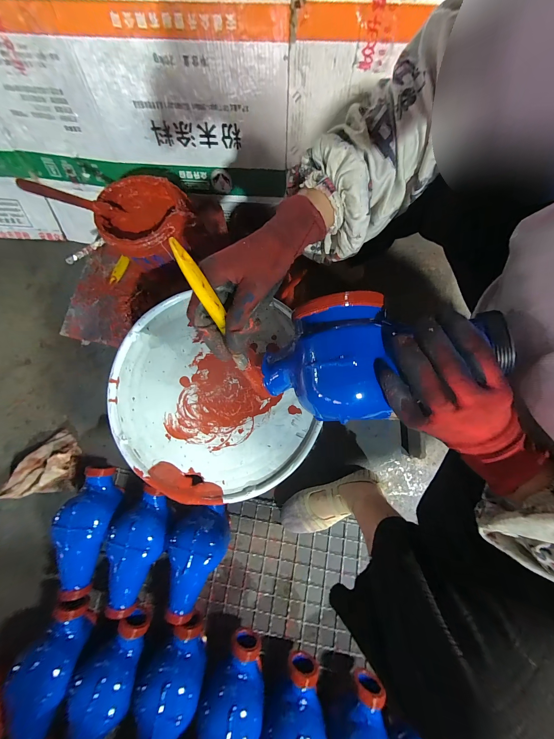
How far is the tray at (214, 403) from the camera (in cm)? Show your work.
Edges: (109, 421), (322, 423)
Actual span ~ 28.9 cm
Span in the image = sqrt((322 - 109)**2 + (423 - 421)**2) = 213 px
Focal length ~ 250 px
Depth = focal length * actual span / span in the image = 250 * 28.9 / 213 = 33.9 cm
